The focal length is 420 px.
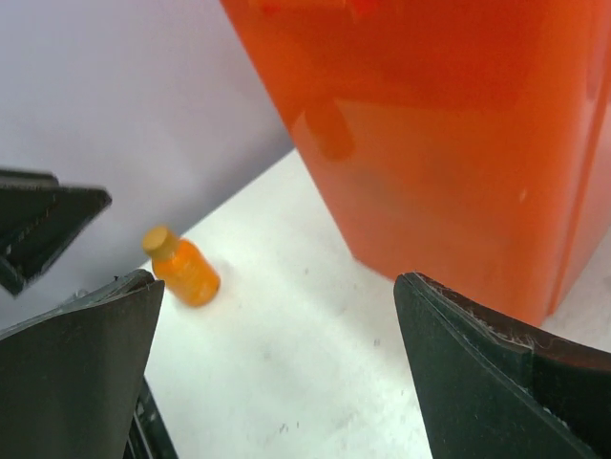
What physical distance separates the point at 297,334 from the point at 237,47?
42.9 centimetres

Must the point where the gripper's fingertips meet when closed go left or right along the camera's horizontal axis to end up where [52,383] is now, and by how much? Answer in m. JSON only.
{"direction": "left", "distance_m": 0.039}

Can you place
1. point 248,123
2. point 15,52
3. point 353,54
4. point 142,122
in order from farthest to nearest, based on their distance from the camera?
point 248,123 → point 142,122 → point 15,52 → point 353,54

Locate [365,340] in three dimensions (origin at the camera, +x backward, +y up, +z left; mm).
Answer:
(-451, -120, -64)

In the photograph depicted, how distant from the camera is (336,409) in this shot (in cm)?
41.3

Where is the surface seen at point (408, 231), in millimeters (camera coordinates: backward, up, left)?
(-372, -2, -91)

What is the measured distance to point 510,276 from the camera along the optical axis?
323 mm

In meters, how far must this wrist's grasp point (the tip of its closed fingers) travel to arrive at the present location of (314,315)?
0.355

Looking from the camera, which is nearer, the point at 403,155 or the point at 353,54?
the point at 353,54

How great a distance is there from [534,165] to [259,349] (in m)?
0.359

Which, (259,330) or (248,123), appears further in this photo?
(248,123)

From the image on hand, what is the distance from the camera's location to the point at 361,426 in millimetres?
395

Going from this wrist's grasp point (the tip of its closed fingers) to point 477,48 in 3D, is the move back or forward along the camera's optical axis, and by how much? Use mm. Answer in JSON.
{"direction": "forward", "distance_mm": 40}

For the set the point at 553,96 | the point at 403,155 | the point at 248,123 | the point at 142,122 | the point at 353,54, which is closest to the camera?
the point at 553,96

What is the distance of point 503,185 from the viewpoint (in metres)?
0.248

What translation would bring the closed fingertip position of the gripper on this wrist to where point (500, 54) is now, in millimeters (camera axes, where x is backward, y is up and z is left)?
(-36, 95, -96)

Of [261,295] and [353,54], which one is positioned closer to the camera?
[353,54]

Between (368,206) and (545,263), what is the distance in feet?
0.482

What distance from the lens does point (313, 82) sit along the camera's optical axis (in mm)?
290

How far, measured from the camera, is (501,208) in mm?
266

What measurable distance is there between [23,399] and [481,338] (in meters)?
0.090

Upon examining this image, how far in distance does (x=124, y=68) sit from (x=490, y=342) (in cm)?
58.4

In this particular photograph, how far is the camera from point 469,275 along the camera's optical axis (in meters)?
0.361

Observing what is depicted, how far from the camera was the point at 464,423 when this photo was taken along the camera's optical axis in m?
0.098

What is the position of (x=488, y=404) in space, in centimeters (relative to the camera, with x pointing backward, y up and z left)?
(-8.7, -3.6, -3.8)

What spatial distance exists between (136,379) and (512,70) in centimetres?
19.7

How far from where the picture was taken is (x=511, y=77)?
0.192 meters
